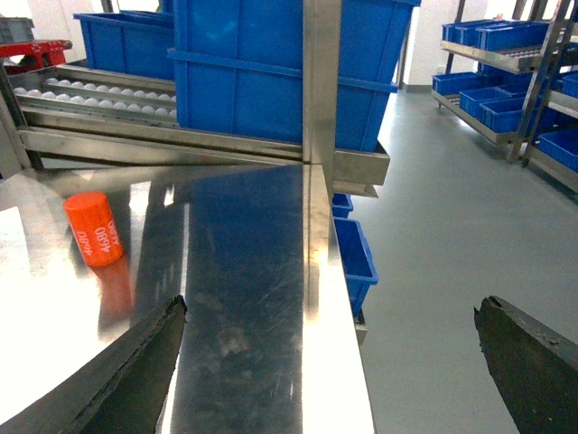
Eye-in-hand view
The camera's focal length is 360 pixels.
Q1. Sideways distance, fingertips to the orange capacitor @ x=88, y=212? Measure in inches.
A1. left by 10.1 inches

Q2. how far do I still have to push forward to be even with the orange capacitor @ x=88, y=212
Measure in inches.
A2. 11.3 inches

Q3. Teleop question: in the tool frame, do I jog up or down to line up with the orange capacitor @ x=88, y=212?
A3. down

